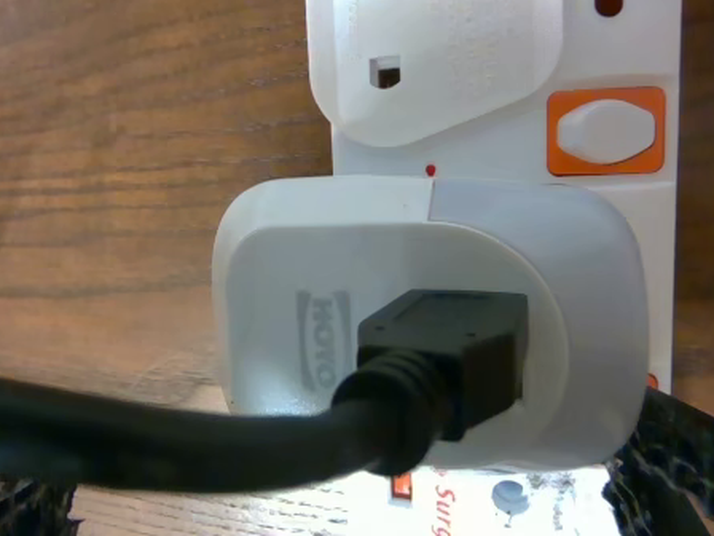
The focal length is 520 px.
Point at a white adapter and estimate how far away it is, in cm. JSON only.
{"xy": [496, 64], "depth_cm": 9.4}
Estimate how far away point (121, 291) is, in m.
0.167
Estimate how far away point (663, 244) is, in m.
0.096
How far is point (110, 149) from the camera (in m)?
0.162
